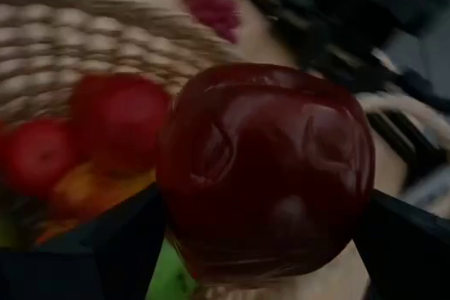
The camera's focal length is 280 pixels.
Wrist-cam up/down from the gripper axis toward the dark red apple located at column 267, row 162: Up.
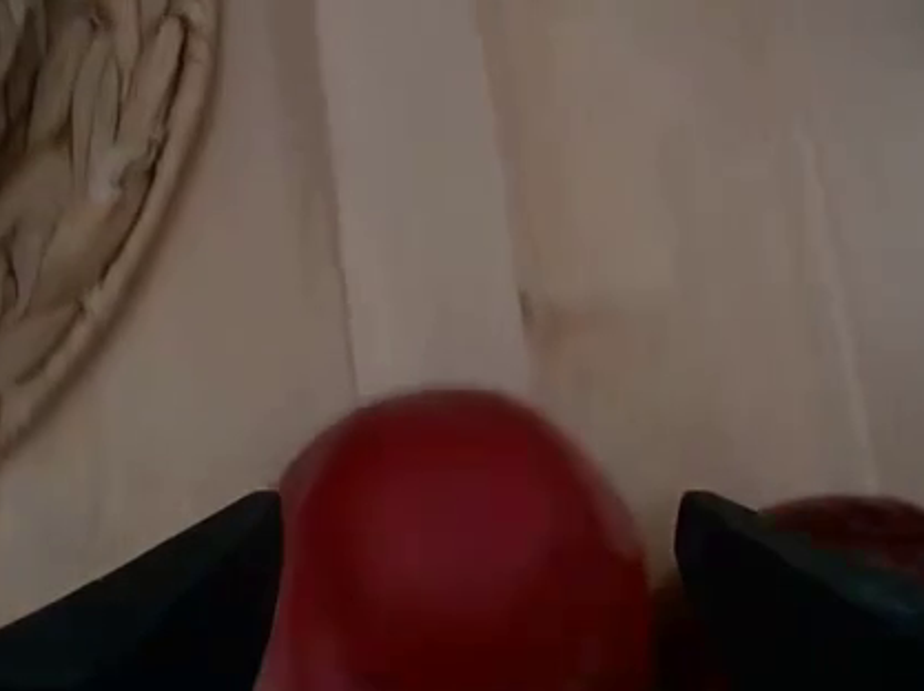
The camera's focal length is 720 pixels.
Wrist-cam up/down from the gripper axis toward the red tomato-like fruit located at column 462, row 596: Down.
